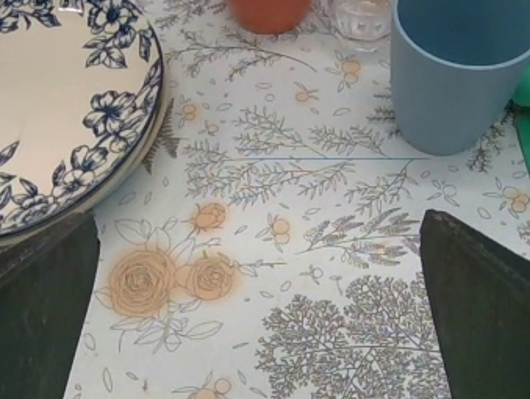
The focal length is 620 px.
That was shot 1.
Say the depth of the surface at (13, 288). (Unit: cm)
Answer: 10.2 cm
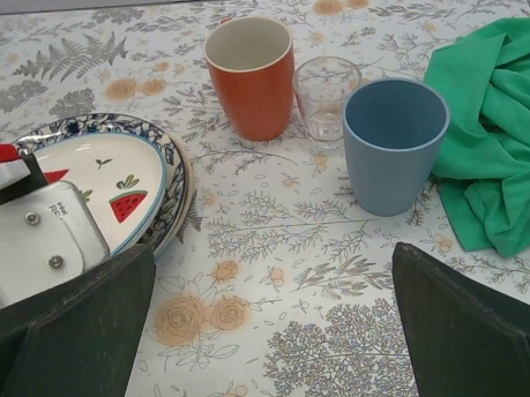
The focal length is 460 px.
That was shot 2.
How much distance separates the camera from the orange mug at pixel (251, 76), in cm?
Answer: 39.1 cm
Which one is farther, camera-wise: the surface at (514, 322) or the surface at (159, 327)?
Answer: The surface at (159, 327)
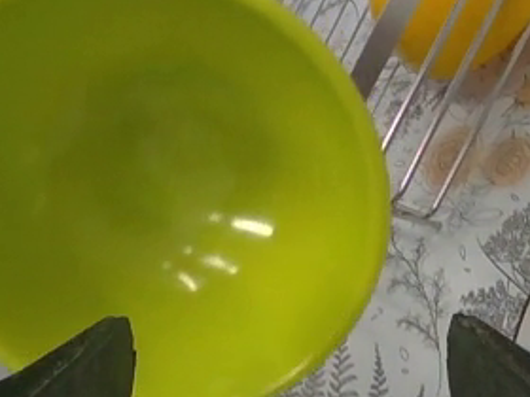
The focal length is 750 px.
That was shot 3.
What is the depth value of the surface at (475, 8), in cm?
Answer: 34.8 cm
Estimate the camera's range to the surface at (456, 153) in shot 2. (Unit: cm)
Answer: 38.3 cm
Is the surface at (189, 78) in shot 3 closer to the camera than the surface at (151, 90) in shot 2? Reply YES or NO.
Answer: YES
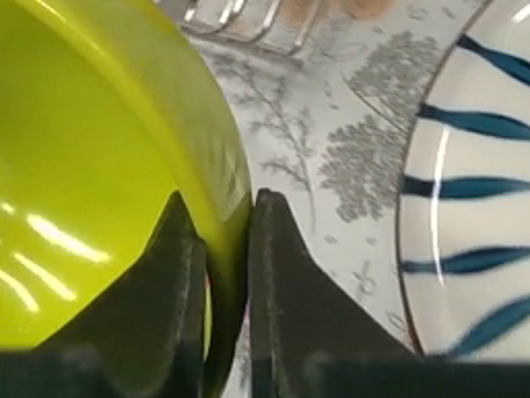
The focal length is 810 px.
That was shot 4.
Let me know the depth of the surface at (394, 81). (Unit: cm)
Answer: 36.8 cm
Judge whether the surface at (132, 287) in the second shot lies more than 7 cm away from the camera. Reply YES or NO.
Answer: YES
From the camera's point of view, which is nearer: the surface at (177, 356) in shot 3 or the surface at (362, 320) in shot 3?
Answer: The surface at (177, 356) in shot 3
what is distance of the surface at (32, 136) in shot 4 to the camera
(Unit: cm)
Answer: 17.3 cm
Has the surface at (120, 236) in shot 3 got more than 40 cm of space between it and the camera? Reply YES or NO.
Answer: NO
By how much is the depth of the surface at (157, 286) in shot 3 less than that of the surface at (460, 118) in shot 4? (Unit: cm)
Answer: 7.8 cm
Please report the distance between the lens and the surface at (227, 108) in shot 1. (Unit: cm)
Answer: 41.9 cm
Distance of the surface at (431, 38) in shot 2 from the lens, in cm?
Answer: 53.9 cm
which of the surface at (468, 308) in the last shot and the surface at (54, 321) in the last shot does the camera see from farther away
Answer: The surface at (468, 308) in the last shot
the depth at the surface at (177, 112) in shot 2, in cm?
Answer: 51.9 cm
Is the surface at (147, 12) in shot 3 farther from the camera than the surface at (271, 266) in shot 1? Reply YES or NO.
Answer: NO
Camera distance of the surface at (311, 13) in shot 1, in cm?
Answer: 45.2 cm
